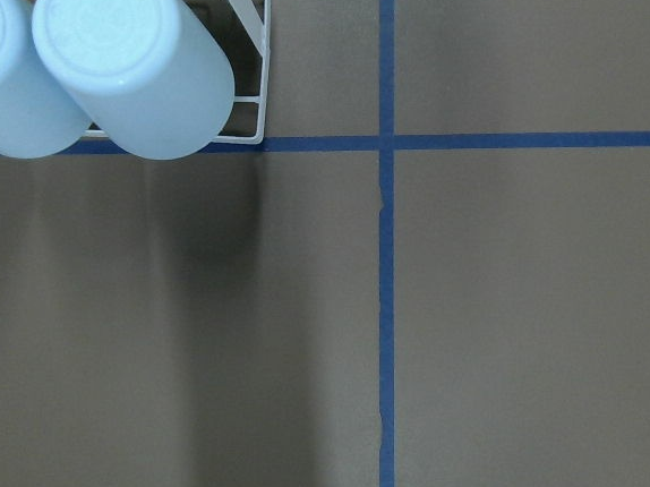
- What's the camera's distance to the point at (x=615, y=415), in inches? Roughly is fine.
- The camera is 13 in from the point at (x=615, y=415).
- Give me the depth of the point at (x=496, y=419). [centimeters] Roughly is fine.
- It's 34 cm away.
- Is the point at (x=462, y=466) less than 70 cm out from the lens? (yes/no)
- yes
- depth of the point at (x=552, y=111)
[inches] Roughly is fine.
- Estimated at 13 in.
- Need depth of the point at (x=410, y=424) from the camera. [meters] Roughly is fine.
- I'd say 0.35 m.
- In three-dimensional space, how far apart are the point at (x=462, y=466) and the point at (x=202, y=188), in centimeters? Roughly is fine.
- Looks like 25 cm.
